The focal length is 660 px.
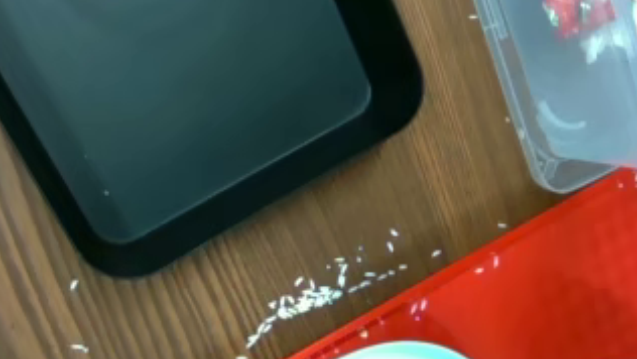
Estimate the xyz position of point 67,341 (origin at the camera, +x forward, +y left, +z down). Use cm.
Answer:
(31.8, 12.2, 7.9)

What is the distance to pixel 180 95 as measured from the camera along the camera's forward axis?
33.1 centimetres

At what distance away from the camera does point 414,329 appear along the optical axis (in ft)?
1.274

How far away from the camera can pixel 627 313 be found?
1.495ft

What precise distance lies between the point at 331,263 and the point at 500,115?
0.469ft

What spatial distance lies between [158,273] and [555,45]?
257mm

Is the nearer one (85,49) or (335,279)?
(85,49)

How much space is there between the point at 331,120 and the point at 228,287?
0.106 metres

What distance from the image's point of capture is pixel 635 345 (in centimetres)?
46.1

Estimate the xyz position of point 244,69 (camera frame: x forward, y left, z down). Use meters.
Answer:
(0.343, 0.038, -0.057)

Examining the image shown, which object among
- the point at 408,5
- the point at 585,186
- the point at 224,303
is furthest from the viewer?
the point at 585,186

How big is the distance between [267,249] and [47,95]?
0.435ft

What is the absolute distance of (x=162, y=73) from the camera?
1.075 feet

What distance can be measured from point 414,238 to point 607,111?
0.424 feet

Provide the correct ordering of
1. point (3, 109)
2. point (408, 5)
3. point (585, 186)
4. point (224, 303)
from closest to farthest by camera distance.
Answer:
1. point (3, 109)
2. point (224, 303)
3. point (408, 5)
4. point (585, 186)

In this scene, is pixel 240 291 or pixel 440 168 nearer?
pixel 240 291

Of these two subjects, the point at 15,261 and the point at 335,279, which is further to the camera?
the point at 335,279

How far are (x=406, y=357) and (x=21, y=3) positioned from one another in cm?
27.3

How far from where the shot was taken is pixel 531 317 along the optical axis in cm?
42.3

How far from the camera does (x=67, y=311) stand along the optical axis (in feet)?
1.042

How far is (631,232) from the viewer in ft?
1.485

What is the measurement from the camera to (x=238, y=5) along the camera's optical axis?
0.340 metres

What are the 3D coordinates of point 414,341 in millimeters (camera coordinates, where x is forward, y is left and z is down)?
(373, -55, 94)
